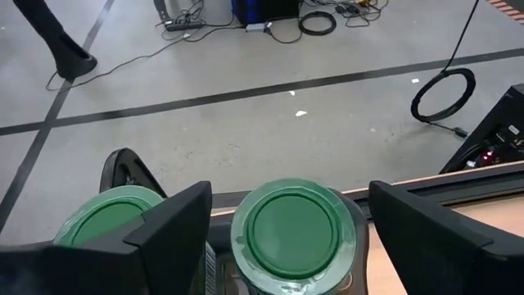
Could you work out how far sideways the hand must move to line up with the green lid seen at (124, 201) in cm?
Left: 6 cm
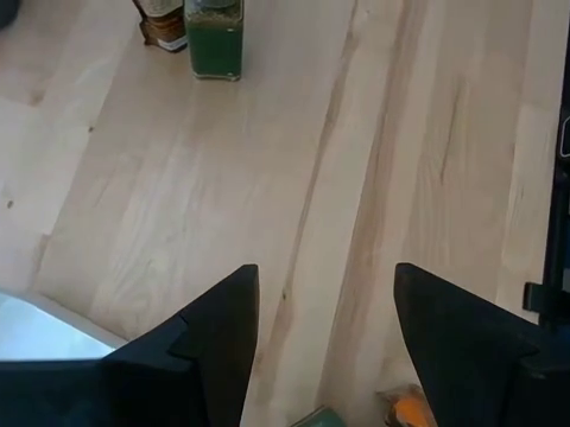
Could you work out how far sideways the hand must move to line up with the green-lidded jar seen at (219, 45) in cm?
Left: 6 cm
